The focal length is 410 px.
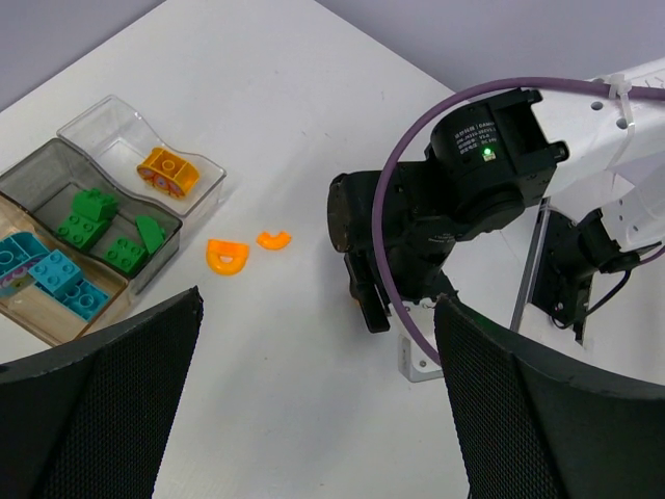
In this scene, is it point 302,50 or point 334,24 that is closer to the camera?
point 302,50

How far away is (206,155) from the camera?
0.538m

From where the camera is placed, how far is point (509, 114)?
0.272 meters

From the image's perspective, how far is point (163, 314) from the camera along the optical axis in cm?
11.9

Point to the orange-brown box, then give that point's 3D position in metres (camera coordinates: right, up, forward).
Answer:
(23, 312), at (-0.304, -0.060, 0.397)

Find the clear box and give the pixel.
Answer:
(109,123)

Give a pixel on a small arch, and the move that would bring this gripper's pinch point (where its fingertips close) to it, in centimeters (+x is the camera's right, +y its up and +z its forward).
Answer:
[273,239], offset (-6.6, 3.3, 36.4)

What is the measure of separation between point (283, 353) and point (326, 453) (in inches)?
4.56

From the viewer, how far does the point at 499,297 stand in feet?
1.951

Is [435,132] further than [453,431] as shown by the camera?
No

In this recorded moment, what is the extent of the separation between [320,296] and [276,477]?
0.203 meters

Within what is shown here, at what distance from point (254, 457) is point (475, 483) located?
1.179 ft

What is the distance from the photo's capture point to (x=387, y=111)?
0.681 m

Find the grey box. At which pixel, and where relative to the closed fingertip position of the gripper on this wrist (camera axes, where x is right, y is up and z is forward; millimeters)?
(36,179), offset (-304, 94, 274)

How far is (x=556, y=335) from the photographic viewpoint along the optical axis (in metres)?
0.597

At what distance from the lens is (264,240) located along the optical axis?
508mm

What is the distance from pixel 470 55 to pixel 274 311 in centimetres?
59.8

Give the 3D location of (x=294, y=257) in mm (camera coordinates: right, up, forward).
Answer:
(-46, -7, 517)

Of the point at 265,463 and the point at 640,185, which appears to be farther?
the point at 640,185

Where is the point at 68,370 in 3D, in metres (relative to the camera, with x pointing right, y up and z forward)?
(-0.051, -0.023, 0.078)

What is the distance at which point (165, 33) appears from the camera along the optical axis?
601 millimetres
